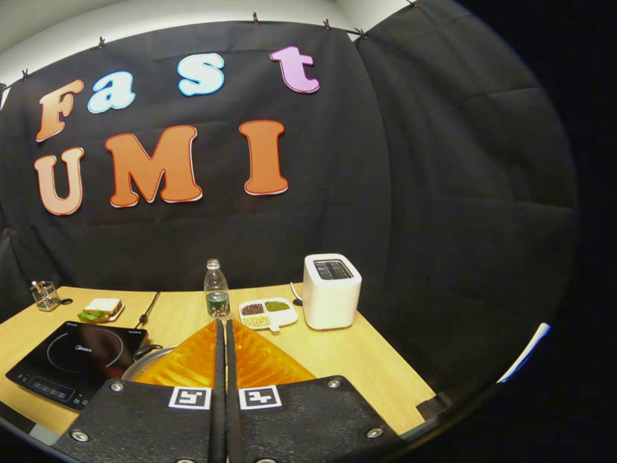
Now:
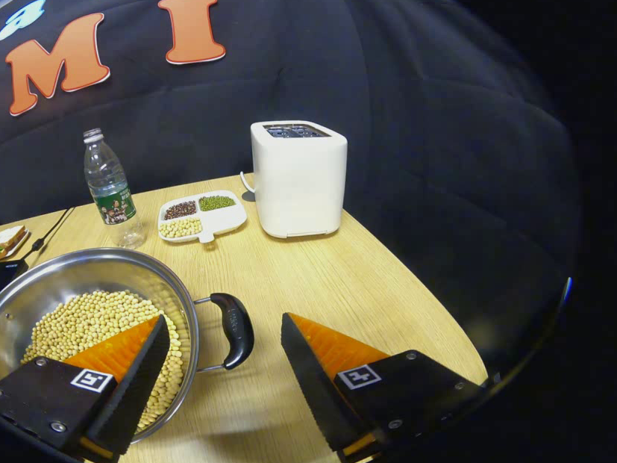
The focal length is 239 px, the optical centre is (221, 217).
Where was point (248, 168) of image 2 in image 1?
[296, 280]
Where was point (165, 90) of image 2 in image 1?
[241, 215]
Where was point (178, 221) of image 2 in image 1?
[254, 317]
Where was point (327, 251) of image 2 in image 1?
[343, 337]
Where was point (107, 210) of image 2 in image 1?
[216, 309]
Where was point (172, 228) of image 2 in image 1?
[252, 321]
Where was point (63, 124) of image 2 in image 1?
[159, 228]
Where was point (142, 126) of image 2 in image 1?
[223, 240]
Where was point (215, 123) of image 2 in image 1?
[277, 243]
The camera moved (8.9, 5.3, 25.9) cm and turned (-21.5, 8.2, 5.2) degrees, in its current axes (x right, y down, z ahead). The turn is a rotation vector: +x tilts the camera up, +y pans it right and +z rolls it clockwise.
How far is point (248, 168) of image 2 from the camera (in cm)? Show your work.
In image 1: (296, 280)
Lens distortion: too large to triangulate
Depth: about 67.4 cm
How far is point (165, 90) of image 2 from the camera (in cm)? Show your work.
In image 1: (241, 215)
Lens distortion: too large to triangulate
Depth: about 52.5 cm
